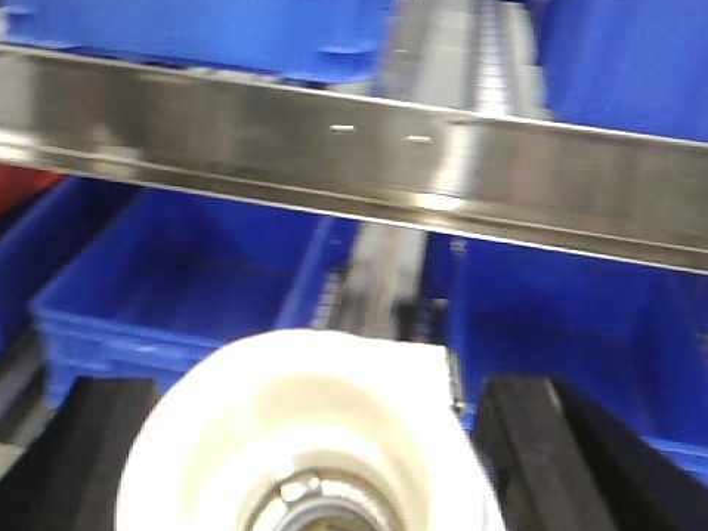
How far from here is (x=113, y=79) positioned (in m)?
0.524

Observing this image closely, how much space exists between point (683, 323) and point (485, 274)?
29.8cm

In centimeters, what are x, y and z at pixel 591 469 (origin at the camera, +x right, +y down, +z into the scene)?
(3.0, 2.6, 9.8)

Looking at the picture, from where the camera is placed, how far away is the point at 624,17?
1.676 feet

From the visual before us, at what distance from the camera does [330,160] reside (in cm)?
55.1

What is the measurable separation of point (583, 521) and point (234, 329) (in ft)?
3.496

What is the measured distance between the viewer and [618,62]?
0.528 m

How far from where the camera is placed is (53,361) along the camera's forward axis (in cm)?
103.2

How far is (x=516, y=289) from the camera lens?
4.041 feet

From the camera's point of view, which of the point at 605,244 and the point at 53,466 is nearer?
the point at 53,466

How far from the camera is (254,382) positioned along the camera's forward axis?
4.11 inches

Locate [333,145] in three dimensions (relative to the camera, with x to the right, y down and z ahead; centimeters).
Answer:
(-1.5, -8.9, 54.2)

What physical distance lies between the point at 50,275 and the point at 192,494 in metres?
1.156

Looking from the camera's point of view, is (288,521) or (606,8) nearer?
(288,521)

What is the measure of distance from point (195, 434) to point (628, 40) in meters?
0.506

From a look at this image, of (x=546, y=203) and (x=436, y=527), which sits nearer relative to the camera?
(x=436, y=527)

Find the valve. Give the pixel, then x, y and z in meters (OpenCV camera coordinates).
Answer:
[314,488], at (-0.006, 0.031, 0.105)

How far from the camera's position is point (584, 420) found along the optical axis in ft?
0.335
